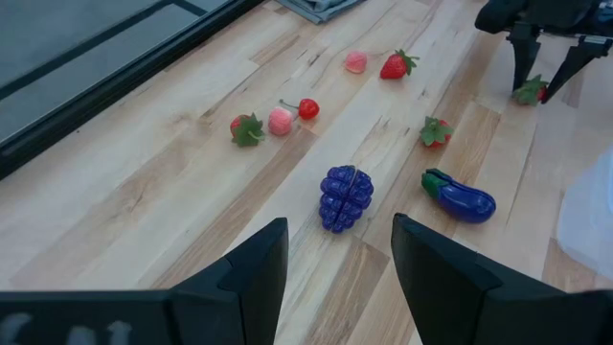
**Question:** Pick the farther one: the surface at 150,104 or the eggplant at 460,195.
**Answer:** the surface at 150,104

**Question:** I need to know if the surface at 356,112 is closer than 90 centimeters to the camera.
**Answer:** yes

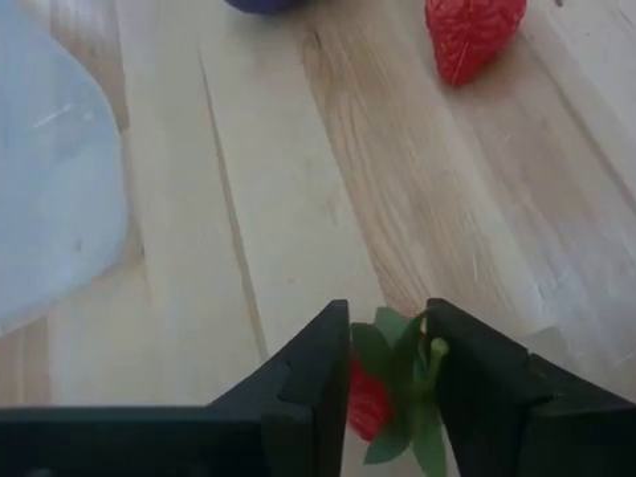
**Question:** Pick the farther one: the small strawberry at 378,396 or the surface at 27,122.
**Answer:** the surface at 27,122

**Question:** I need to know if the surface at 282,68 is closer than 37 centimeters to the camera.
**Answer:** yes

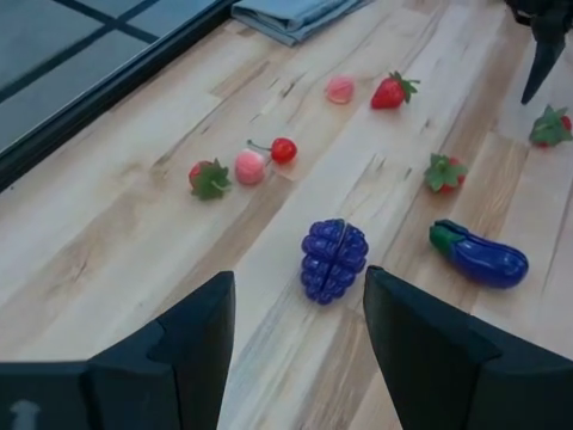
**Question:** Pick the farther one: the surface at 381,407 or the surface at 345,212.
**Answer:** the surface at 345,212

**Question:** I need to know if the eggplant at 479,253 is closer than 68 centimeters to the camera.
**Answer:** yes

